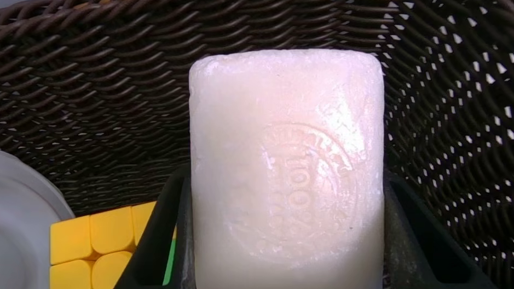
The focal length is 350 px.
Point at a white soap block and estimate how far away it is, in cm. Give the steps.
Location: (284, 188)
Opposite edges: (192, 191), (382, 186)
Size in the image = sqrt((382 - 192)**2 + (191 - 186)**2) = 190 px
Real size ~ 6.1 cm
Distance = focal length * real size / size in the image = 350 * 6.1 / 190 = 11.2 cm
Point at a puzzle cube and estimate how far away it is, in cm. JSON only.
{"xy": [87, 263], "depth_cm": 14.4}
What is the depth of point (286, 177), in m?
0.108
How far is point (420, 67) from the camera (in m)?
0.170
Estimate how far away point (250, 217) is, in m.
0.109
